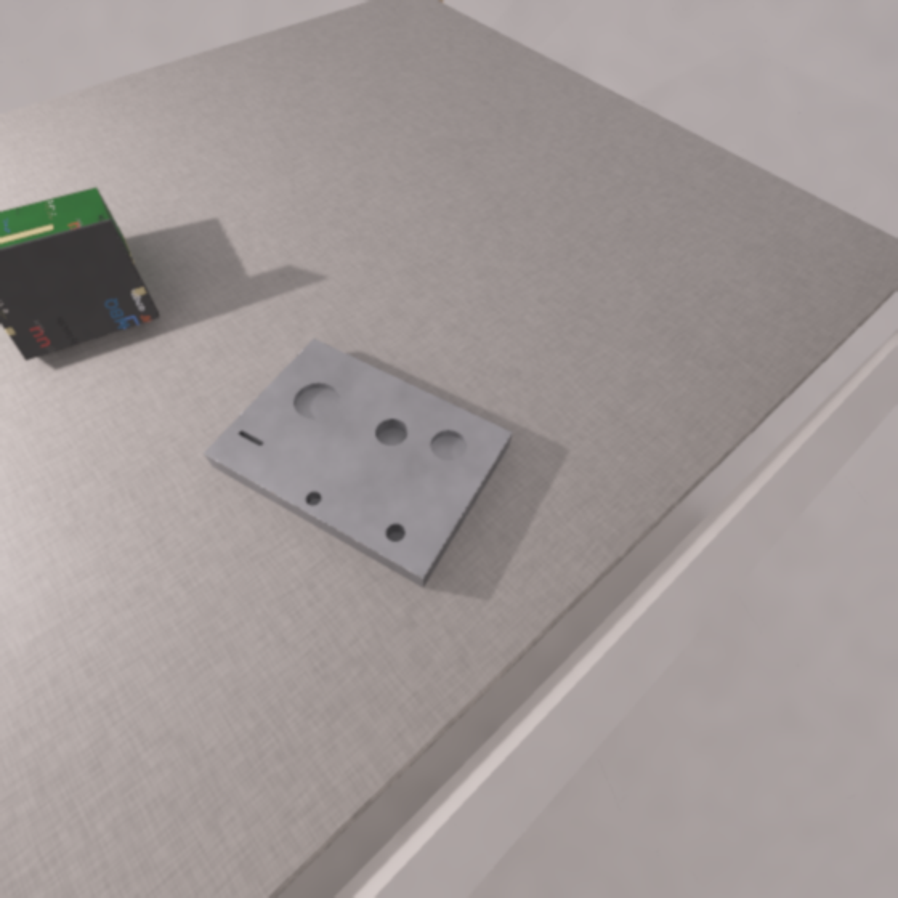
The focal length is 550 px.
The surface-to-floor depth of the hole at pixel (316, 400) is 6 millimeters.
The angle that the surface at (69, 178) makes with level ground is 0°.
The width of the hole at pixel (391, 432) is 25 millimeters.
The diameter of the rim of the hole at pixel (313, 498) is 11 millimeters.
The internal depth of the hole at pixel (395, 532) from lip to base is 14 millimeters.
